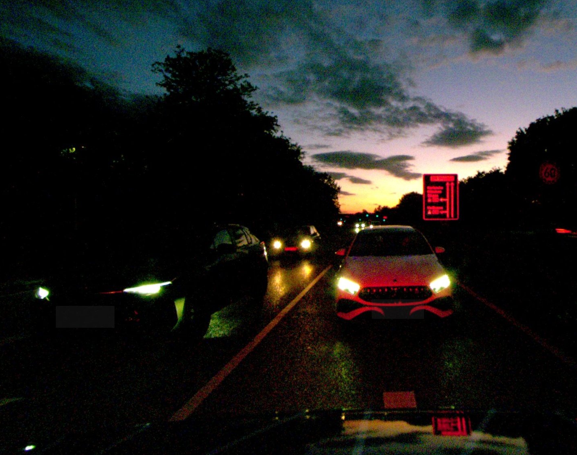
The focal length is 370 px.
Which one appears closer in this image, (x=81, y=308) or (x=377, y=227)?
(x=81, y=308)

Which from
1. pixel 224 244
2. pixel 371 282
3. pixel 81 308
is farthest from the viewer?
pixel 224 244

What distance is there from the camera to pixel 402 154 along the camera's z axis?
2479 centimetres

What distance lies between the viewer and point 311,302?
786 cm

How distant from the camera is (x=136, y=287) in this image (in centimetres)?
503

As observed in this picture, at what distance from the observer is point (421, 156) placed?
24.4 meters

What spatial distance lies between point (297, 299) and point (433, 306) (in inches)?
156

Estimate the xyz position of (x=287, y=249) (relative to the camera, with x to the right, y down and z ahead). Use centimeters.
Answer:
(4, 97, 1669)

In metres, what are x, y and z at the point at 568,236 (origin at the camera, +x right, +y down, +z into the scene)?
(16.57, 0.55, 18.99)

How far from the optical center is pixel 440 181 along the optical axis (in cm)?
2441

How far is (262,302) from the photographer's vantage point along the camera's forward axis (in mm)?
8158

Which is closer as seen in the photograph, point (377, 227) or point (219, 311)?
point (219, 311)

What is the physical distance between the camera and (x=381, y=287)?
5005 mm

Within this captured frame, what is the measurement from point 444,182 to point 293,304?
20.4 metres

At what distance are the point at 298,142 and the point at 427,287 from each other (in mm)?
60026

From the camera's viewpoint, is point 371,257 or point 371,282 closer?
point 371,282

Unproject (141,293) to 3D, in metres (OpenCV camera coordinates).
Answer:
(-1.64, 0.77, 4.78)

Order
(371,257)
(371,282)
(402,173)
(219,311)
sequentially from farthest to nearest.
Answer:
(402,173) > (371,257) > (219,311) > (371,282)

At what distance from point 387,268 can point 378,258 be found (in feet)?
6.01

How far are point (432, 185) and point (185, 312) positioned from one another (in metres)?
22.8

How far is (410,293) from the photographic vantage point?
4754mm

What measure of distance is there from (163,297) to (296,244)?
11983mm

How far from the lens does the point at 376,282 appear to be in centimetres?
517
